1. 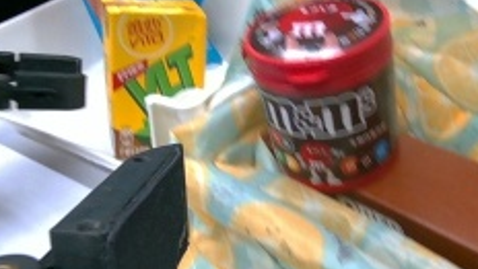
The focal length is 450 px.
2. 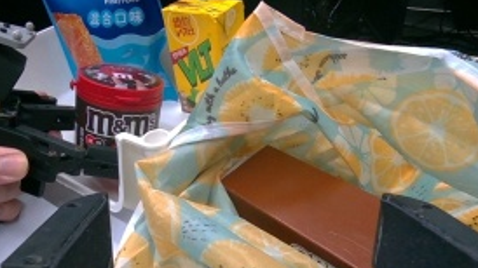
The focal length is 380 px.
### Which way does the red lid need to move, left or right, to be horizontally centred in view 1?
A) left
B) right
A

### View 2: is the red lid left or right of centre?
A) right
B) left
B

